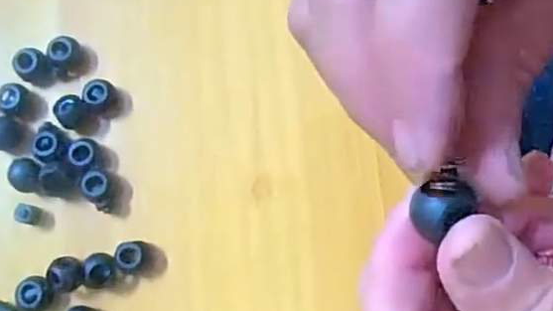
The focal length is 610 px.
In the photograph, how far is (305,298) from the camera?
0.903 ft

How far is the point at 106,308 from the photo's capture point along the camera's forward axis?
10.70 inches

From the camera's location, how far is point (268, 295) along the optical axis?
0.28 meters

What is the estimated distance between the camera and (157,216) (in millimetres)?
280

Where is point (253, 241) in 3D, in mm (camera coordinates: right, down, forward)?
(-10, 40, 279)

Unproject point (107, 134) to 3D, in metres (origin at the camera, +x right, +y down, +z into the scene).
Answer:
(-0.080, -0.010, 0.288)

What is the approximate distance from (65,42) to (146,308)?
5.05 inches

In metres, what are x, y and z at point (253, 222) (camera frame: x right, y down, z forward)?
(-0.011, 0.031, 0.281)

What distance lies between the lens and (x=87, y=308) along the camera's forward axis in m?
0.27

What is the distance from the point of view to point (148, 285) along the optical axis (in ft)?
0.90

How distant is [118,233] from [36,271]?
41 mm

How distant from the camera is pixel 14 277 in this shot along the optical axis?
276mm

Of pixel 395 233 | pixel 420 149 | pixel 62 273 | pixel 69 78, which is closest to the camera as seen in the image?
pixel 420 149

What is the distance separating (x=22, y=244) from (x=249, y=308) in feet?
0.36

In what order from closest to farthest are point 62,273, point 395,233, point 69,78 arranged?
1. point 395,233
2. point 62,273
3. point 69,78

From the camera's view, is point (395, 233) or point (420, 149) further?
point (395, 233)

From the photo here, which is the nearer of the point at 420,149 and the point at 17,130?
the point at 420,149

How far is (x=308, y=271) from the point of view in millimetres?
277

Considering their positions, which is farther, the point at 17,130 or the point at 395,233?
the point at 17,130

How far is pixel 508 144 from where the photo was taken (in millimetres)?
133

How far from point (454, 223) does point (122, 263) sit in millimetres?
170

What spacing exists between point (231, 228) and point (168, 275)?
0.117ft

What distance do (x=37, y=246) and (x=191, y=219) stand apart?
71 mm
